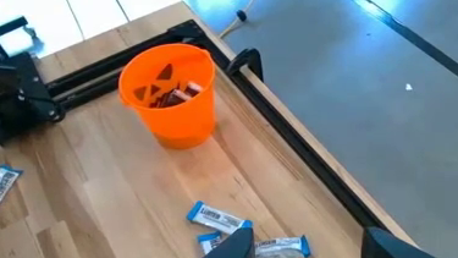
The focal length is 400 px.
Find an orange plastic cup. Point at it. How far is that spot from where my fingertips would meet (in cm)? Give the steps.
Where the fingertips would meet: at (315, 243), depth ≈ 10.9 cm
Orange plastic cup: at (172, 65), depth ≈ 67.4 cm
Ahead = object depth − fingertip depth = 67.4 − 10.9 = 56.5 cm
Right of the fingertips ≈ -18.8 cm
Down from the fingertips ≈ -20.7 cm
Total distance = √(ahead² + right² + down²) = √(56.5² + (-18.8)² + (-20.7)²) = 63.0 cm
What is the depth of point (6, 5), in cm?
238.0
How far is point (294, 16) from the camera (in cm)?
229.1
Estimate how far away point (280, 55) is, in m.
2.106
